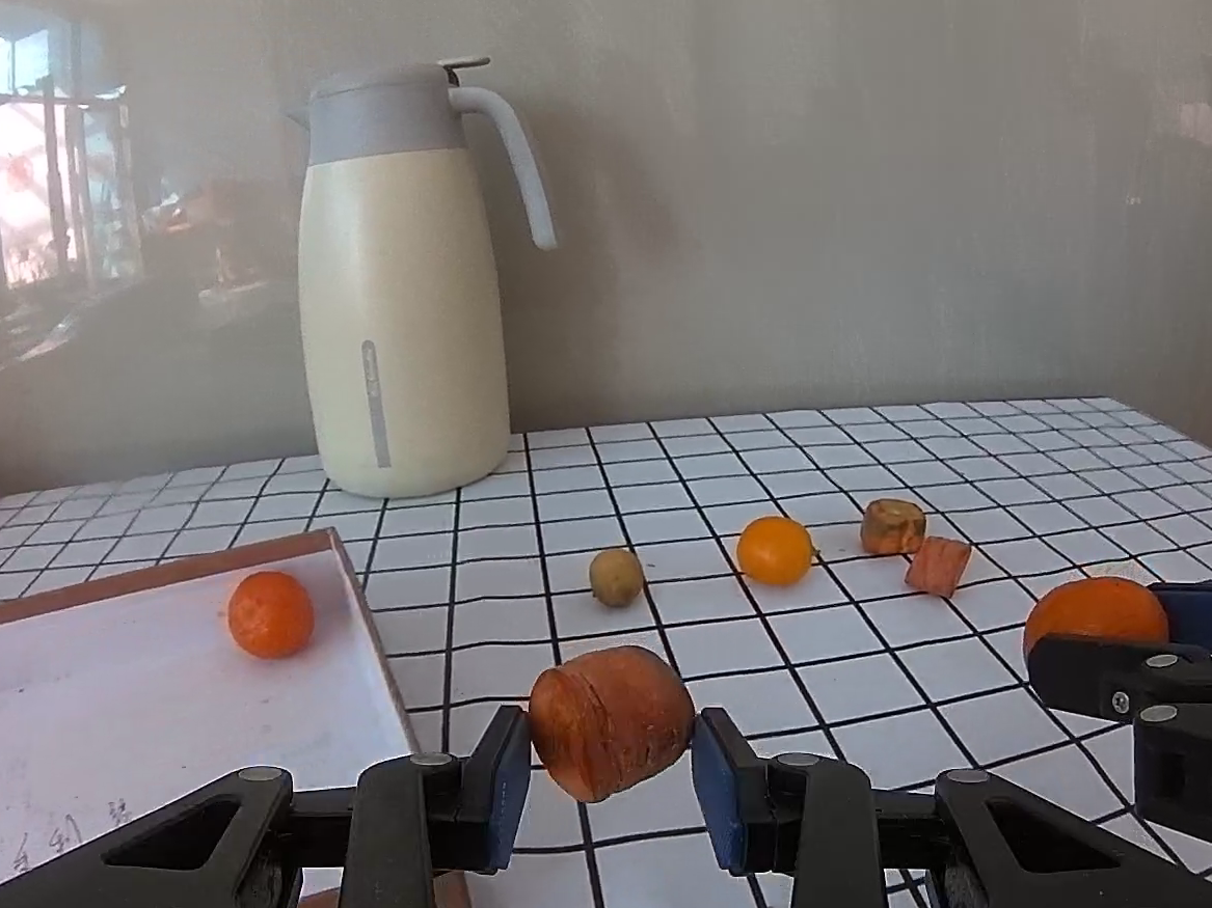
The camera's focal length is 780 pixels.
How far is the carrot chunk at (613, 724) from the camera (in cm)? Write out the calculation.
Real size ≈ 2.7 cm
Edges: (582, 655), (640, 783)
Size in the image = √((640 − 582)² + (783 − 655)²) = 141 px
Distance = focal length × real size / size in the image = 780 × 2.7 / 141 = 14.9 cm
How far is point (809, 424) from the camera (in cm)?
58.0
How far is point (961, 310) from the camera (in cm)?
62.2
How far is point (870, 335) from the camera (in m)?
0.62
